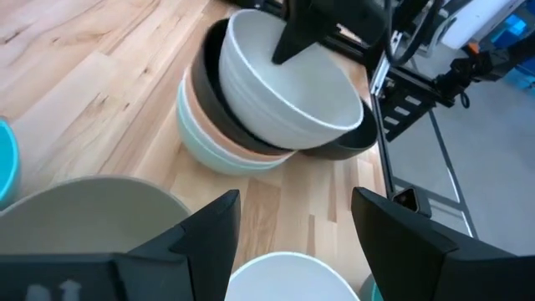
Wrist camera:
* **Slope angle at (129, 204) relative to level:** 61°
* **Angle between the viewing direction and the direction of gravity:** 43°
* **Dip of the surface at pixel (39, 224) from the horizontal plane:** 65°
